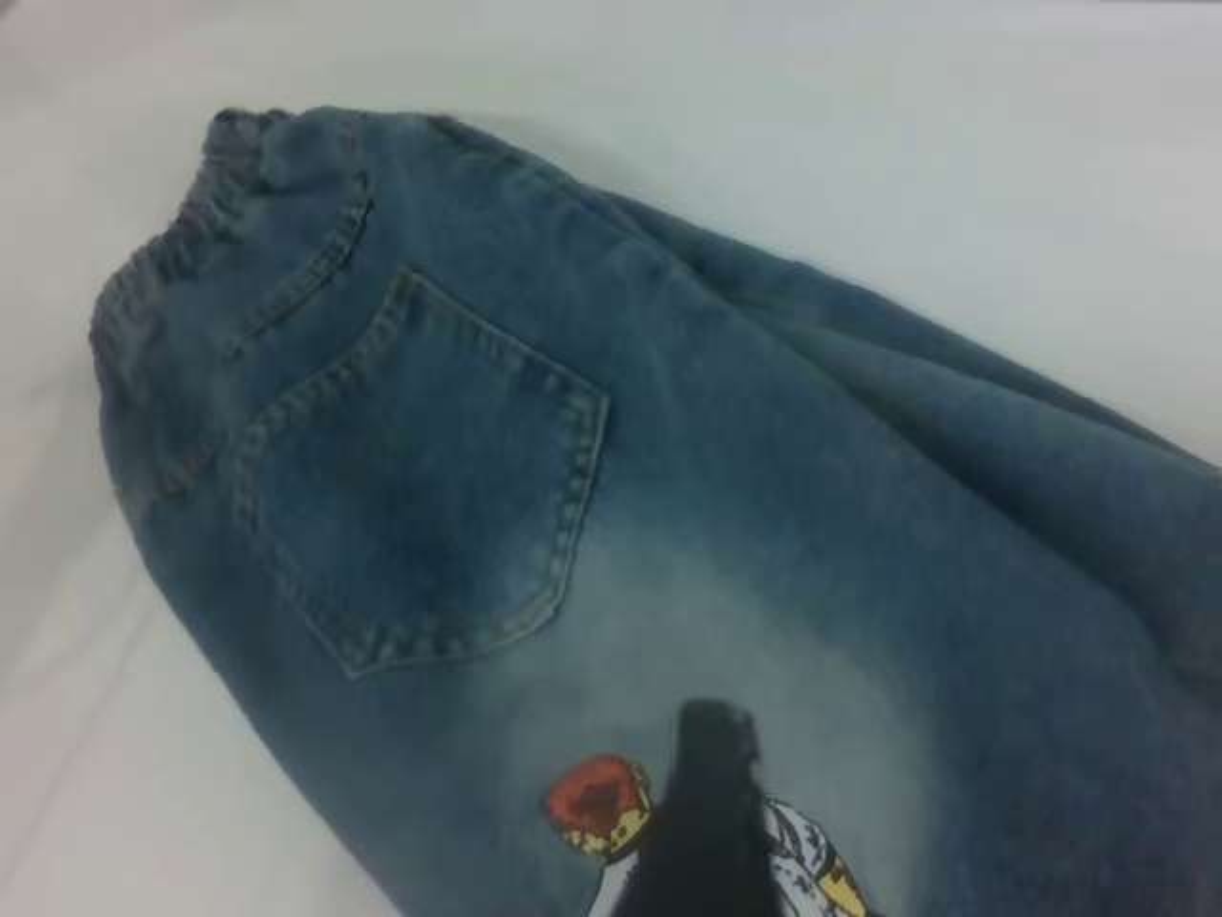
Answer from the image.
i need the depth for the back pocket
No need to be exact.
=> ~340 mm
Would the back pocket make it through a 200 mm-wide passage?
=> yep
